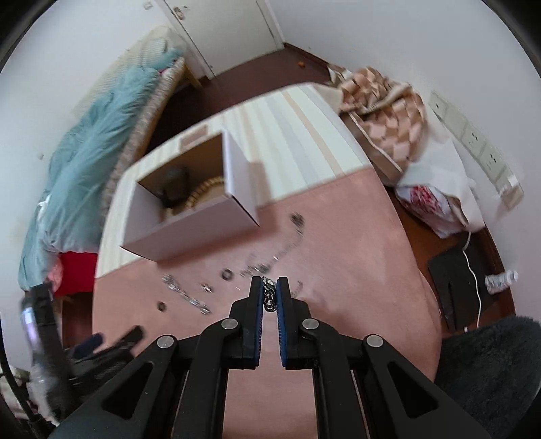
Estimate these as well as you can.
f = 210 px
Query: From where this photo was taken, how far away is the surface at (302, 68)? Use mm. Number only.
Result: 1284
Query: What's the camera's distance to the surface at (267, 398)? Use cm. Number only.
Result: 16.1
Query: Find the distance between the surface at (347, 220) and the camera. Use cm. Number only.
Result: 21.7
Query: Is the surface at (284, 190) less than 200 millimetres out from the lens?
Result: No.
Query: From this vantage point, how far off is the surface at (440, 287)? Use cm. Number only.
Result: 46.5
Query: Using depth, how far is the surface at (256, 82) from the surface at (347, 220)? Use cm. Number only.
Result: 166.4
